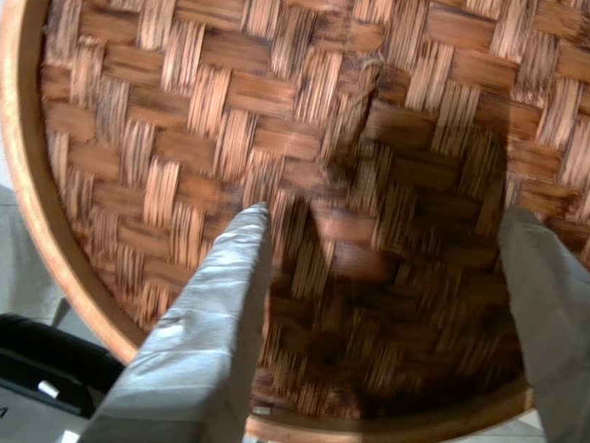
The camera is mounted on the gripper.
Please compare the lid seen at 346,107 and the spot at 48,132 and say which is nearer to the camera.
The lid seen at 346,107
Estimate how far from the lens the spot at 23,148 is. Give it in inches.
About 7.3in
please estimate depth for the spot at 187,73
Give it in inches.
About 6.9in
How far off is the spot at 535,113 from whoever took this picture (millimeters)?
About 158mm
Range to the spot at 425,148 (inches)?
About 6.4in
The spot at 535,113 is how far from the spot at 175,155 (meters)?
About 0.134m
